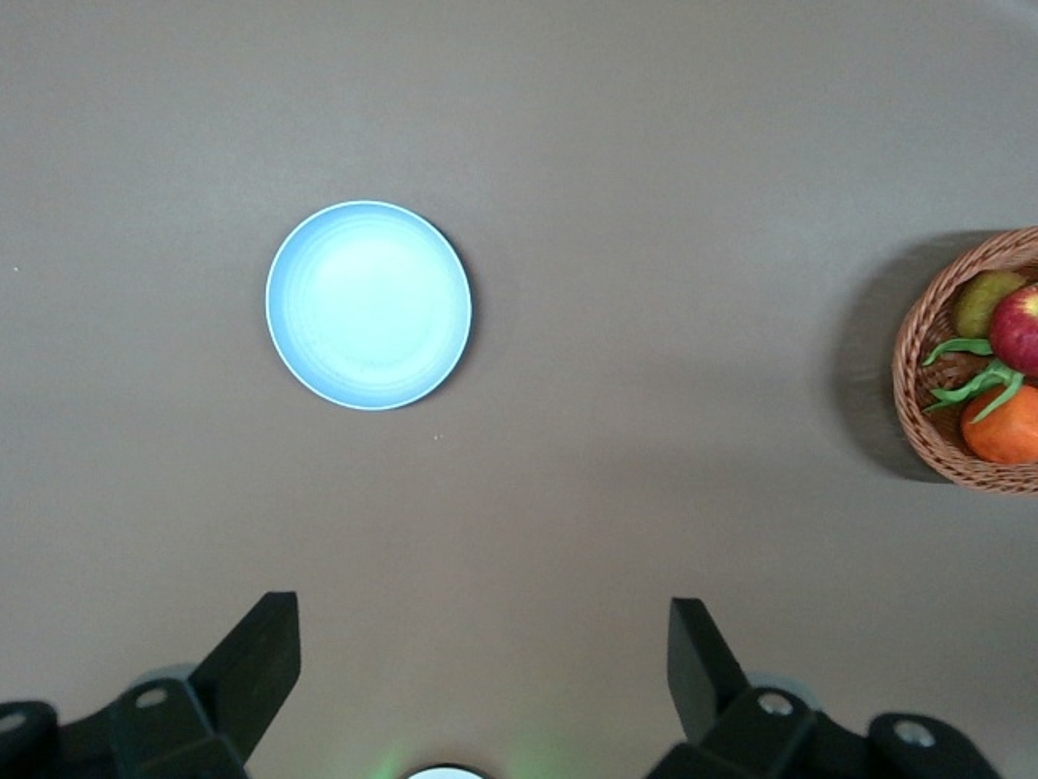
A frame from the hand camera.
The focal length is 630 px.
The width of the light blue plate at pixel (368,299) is 19.7 centimetres.
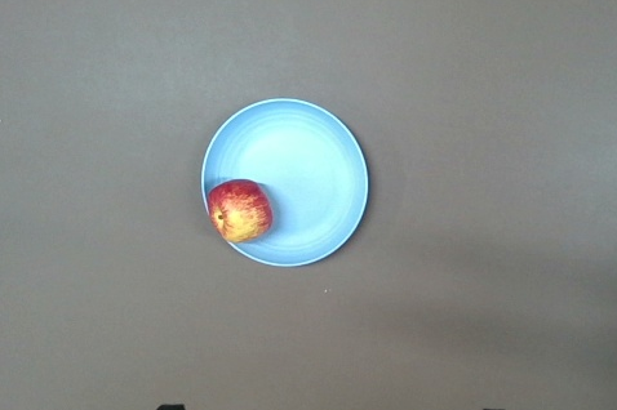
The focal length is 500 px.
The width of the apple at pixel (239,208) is 7.1 centimetres.
